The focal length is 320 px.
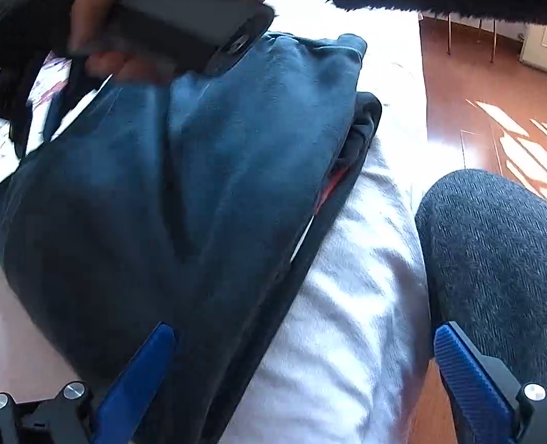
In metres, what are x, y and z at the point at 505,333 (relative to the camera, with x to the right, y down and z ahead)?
(0.117, 0.056, 0.121)

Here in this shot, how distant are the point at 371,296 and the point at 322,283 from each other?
26 mm

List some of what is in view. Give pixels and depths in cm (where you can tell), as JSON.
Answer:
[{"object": "bed", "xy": [334, 407], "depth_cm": 12.2}, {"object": "pants", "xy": [181, 213]}]

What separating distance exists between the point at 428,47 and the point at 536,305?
1792 millimetres

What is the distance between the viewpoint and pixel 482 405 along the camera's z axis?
0.062m

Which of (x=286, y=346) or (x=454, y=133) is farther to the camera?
(x=454, y=133)

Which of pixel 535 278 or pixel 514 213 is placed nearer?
pixel 535 278

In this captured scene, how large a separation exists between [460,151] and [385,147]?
36.14 inches

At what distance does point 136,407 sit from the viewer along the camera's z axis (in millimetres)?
79

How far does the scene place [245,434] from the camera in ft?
0.380

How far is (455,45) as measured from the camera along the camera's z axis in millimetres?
1409

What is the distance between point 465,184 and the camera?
190 mm

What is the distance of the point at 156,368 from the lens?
0.321 ft

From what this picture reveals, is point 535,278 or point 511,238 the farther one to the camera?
point 511,238

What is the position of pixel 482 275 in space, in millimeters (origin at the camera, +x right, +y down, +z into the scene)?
(116, 29, 146)

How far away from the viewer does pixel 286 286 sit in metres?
0.144

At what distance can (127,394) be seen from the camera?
0.251 ft

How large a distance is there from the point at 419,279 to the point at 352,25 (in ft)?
1.140
